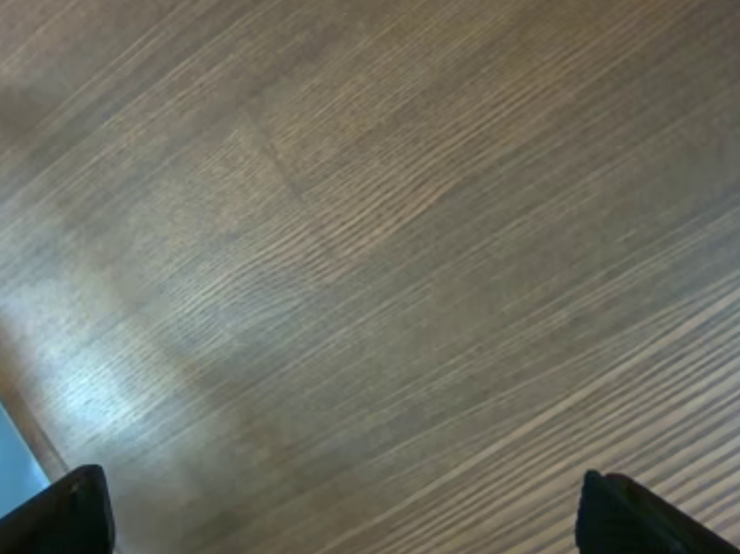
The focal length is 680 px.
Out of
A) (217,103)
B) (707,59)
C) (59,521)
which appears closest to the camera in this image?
(59,521)

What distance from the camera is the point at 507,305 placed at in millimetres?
350

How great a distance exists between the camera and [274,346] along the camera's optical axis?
0.37m

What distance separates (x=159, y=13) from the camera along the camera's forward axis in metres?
0.37

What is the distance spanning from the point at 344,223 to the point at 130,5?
6.91 inches

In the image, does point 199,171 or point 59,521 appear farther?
point 199,171

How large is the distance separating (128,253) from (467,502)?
233 millimetres

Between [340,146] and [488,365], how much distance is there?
13.9 cm

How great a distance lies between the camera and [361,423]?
0.37 metres

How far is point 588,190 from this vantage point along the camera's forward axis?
1.110 feet

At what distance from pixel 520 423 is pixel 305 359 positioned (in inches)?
4.65

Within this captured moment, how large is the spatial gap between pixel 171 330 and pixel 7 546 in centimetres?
32.2

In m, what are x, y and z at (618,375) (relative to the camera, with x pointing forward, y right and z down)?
(0.343, 0.125, 0.050)

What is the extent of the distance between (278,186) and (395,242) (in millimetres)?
71

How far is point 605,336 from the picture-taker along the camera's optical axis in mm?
342

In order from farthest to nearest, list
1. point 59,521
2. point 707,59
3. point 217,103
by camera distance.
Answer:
point 217,103 → point 707,59 → point 59,521

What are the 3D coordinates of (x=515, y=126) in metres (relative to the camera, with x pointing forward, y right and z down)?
(0.342, 0.074, -0.077)

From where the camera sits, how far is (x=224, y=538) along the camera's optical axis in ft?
1.27

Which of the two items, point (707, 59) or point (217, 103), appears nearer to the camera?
point (707, 59)

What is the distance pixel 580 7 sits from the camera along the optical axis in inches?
13.10

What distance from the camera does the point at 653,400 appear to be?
0.34 m

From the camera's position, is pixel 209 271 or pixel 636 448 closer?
pixel 636 448

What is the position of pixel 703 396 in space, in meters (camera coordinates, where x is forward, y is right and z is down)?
(0.336, 0.165, 0.059)
